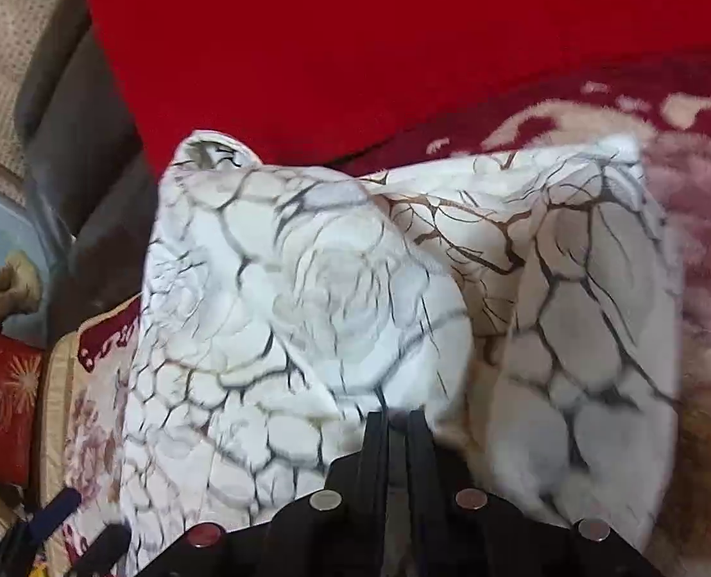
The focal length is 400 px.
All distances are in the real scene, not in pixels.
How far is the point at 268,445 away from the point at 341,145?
26.8cm

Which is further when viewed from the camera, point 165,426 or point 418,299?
point 165,426

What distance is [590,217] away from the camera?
10.9 cm

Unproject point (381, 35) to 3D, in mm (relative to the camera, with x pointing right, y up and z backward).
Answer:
(16, 204, -269)

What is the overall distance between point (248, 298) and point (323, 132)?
225mm

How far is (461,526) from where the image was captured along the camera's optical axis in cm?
6.7

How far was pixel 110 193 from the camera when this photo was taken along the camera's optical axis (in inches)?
21.46

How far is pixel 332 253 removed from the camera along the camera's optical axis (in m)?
0.133

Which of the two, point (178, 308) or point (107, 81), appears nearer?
point (178, 308)

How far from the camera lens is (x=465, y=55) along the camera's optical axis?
252mm

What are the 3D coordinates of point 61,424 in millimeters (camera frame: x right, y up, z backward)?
(-586, -248, -580)

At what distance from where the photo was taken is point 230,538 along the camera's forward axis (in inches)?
2.62

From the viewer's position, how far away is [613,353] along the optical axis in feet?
0.298

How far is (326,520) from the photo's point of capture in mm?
69

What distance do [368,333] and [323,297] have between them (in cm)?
2.0

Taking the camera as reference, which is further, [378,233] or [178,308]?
[178,308]

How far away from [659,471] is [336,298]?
0.110m

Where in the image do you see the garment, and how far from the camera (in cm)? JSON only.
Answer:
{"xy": [321, 302], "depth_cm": 12.9}

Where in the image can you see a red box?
(0, 411)
